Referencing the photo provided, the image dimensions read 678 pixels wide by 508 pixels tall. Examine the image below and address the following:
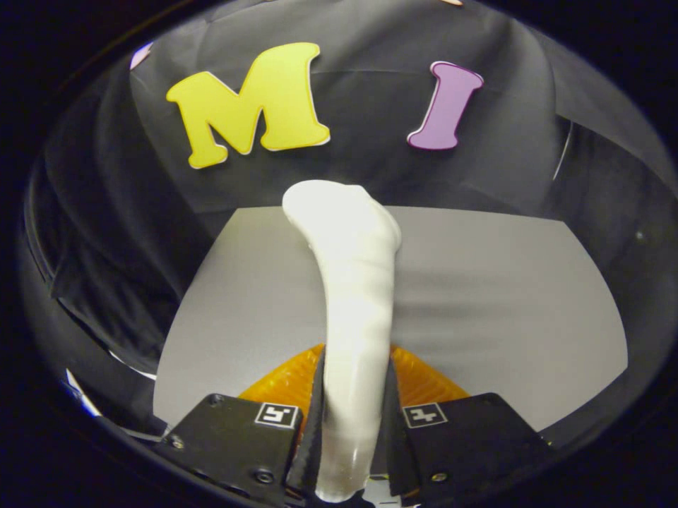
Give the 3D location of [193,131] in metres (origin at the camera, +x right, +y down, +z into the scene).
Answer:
(-0.329, -0.312, 0.362)

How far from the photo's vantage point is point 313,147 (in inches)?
18.82

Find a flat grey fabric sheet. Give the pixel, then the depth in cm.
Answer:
(500, 310), 17.4 cm

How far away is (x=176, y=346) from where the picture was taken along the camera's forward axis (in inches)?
6.51

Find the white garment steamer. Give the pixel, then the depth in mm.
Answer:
(352,282), 133 mm

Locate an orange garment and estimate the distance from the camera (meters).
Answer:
(426, 382), 0.089 meters

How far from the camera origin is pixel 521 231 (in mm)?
252

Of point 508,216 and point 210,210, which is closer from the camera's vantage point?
point 508,216

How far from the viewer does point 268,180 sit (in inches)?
20.89

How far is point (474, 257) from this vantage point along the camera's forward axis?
22.3cm

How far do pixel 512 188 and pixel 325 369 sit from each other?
73.4 centimetres

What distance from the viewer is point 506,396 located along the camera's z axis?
113 millimetres

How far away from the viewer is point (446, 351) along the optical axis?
15.4 cm

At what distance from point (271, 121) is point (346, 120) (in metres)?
0.164

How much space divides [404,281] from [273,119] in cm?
44.7

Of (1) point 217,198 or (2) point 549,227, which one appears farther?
(1) point 217,198

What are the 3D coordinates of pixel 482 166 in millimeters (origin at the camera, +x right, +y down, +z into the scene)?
(398, -291, 519)

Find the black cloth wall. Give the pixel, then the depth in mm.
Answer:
(366, 162), 539 mm

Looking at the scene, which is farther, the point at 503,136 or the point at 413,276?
the point at 503,136

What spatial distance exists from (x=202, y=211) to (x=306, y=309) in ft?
1.772

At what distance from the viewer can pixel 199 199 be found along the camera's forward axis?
0.522 meters
